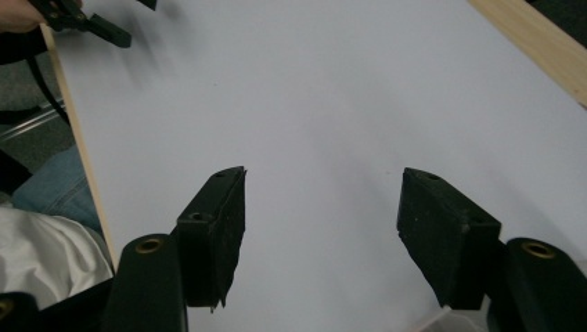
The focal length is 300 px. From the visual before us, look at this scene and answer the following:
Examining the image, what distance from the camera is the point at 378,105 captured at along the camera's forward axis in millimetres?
337

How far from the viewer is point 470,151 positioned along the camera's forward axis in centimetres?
30.8

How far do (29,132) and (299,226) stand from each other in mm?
1387

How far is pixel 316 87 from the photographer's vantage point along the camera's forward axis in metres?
0.353

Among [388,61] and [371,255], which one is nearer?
[371,255]

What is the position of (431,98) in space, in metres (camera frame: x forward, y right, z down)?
(0.334, 0.153, -0.075)

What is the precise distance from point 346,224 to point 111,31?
1.085 feet

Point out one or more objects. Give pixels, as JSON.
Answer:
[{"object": "tub", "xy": [432, 323]}]

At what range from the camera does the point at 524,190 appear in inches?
11.41

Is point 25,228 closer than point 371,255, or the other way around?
point 371,255

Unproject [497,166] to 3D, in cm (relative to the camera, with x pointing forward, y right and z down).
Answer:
(30.0, 20.5, 0.1)

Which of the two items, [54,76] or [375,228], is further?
[54,76]

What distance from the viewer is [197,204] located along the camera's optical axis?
76mm

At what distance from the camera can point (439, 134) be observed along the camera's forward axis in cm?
31.8

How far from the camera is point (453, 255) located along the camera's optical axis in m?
0.072

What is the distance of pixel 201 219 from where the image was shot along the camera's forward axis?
0.234ft

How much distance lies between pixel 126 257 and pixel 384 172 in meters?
0.277

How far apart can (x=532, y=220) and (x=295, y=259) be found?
22.5cm
